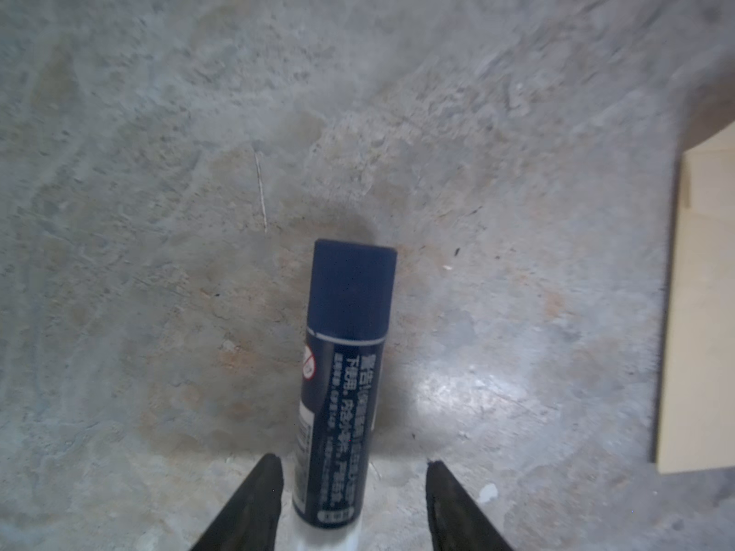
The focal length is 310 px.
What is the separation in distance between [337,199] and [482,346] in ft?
0.23

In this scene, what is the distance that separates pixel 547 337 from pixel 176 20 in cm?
15.6

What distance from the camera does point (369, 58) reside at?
0.328ft

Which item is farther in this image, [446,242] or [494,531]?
[446,242]

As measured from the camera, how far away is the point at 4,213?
97 millimetres

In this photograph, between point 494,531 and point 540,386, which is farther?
point 540,386

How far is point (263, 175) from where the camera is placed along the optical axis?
102mm

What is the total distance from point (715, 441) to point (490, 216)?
123 millimetres

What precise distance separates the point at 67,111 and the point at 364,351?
0.12 meters

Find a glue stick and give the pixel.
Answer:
(346, 334)

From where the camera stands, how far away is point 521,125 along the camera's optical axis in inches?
4.15

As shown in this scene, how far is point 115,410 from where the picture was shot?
107 millimetres

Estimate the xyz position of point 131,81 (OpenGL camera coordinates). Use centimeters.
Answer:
(-7.4, 5.7, -9.6)

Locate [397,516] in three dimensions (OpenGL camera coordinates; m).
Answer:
(0.012, -0.091, -0.120)

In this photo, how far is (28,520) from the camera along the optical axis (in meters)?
0.11

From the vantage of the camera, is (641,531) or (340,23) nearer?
(340,23)

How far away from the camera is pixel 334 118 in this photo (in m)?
0.10

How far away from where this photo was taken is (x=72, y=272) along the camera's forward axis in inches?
3.97
